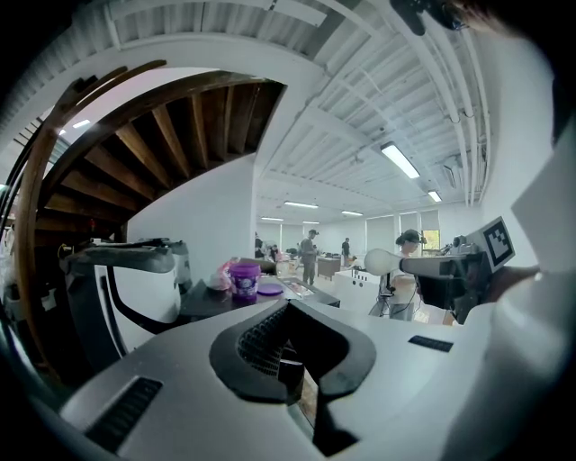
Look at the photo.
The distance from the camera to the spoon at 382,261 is 0.20 m.
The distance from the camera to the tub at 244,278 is 0.64 m.
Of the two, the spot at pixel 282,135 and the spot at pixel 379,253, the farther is the spot at pixel 282,135.
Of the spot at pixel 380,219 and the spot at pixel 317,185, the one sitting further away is the spot at pixel 380,219.
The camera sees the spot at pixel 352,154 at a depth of 2.02 m.
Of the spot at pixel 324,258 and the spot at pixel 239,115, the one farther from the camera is the spot at pixel 324,258.
